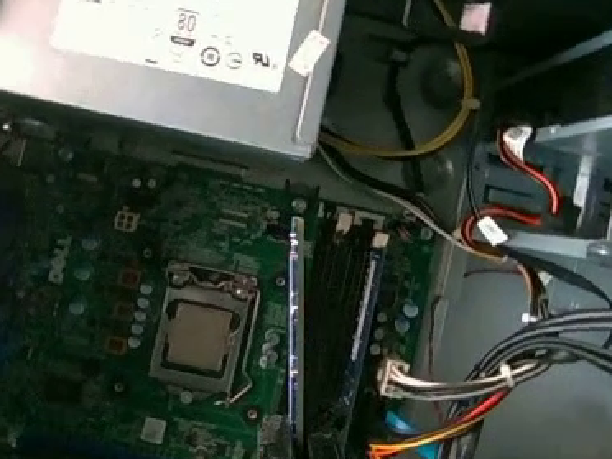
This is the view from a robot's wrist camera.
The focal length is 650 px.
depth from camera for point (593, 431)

Approx. 40.9 cm

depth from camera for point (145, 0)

Approx. 21.2 cm

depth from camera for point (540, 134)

Approx. 31.2 cm

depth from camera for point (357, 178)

Approx. 36.3 cm

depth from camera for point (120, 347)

Approx. 34.8 cm

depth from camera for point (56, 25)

Approx. 20.9 cm

